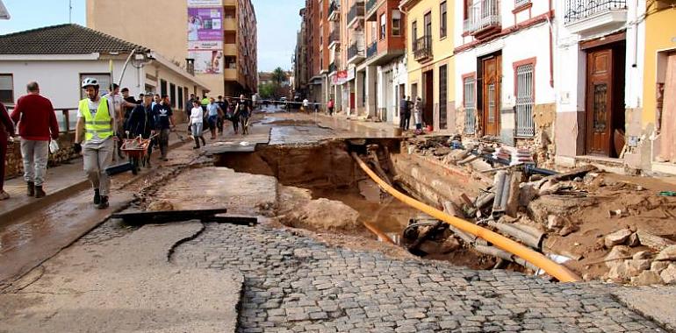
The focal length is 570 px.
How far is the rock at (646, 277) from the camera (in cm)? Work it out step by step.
Edges: (631, 280), (660, 276)
Physical span ≈ 25.7 cm
Span in pixels = √((660 - 631)² + (280 - 276)²) = 29 px
Depth = focal length · physical span / span in pixels = 570 · 25.7 / 29 = 505.1 cm
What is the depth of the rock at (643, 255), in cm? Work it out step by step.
Edges: (632, 255), (652, 255)
Physical span ≈ 20.9 cm
Span in pixels = 652 - 632 = 20 px
Depth = focal length · physical span / span in pixels = 570 · 20.9 / 20 = 595.6 cm
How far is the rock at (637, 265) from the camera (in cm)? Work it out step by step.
Edges: (625, 262), (651, 262)
Physical span ≈ 25.2 cm
Span in pixels = 651 - 625 = 26 px
Depth = focal length · physical span / span in pixels = 570 · 25.2 / 26 = 552.5 cm
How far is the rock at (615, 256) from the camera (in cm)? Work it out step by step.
Edges: (603, 259), (630, 249)
Physical span ≈ 32.2 cm
Span in pixels = √((630 - 603)² + (259 - 249)²) = 29 px
Depth = focal length · physical span / span in pixels = 570 · 32.2 / 29 = 632.9 cm
